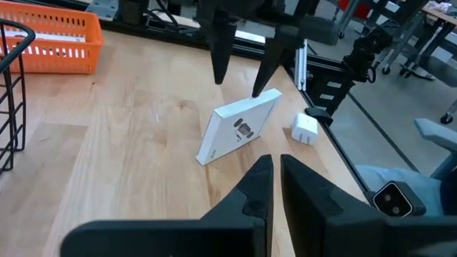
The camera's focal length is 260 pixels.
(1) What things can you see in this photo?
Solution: A wooden table with a flat white box, a small white cube-like object, an orange basket, a black wire basket and black robot grippers.
(2) how far is the flat white box at <236, 127> in front of gripper along the direction its pointing
No need to be exact.
Solution: 20 cm.
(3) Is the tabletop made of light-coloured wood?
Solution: Yes, it looks like light wood.
(4) Please check if the fingers are aligned to the flat white box at <236, 127> within 3.6 cm. (Y/N)
Solution: N.
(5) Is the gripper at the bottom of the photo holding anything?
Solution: No, its black fingers have nothing between them.
